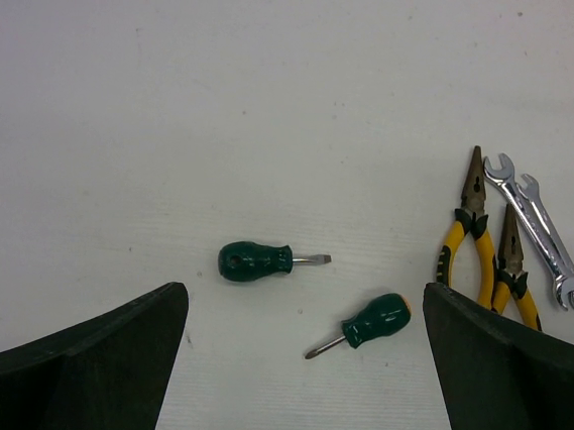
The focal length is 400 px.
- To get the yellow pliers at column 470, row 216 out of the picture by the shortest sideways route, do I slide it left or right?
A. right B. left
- A
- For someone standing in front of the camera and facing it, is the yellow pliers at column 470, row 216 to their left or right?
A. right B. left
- B
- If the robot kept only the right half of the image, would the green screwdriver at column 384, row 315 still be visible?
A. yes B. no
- A
